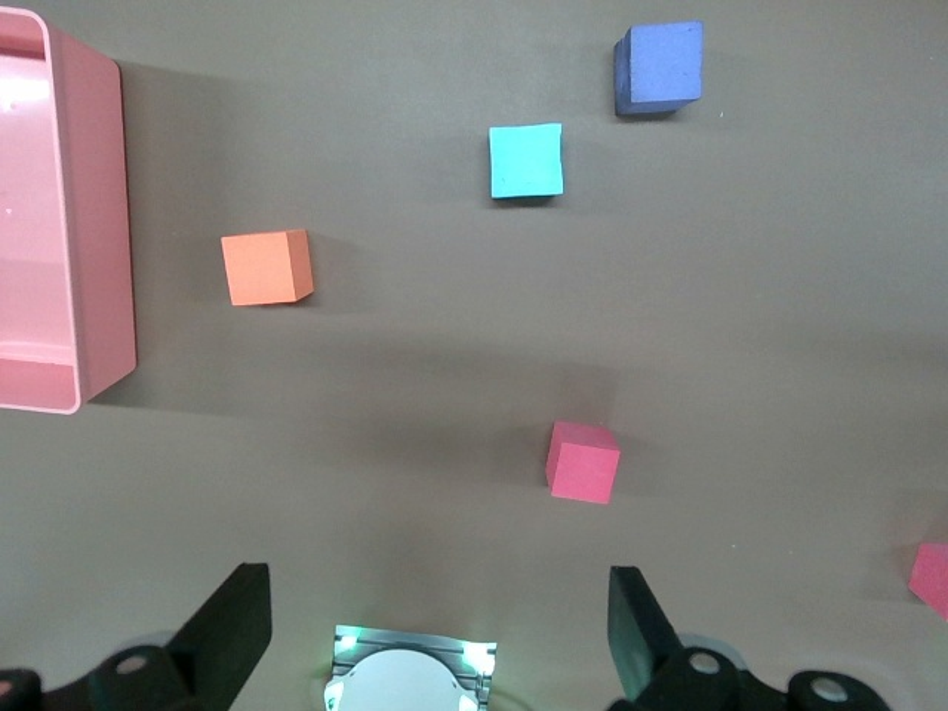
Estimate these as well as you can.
Operator: To make the block located at <268, 265>'s bounding box enclose the light sky-blue foam cube located at <525, 151> as well, do you extend it on the left or right side?
Robot: Right.
Operator: If the block located at <268, 265> were nudged slightly to the right from the camera's view, would the block located at <268, 265> and the light sky-blue foam cube located at <525, 151> end up further apart or closer together?
Robot: Closer together.
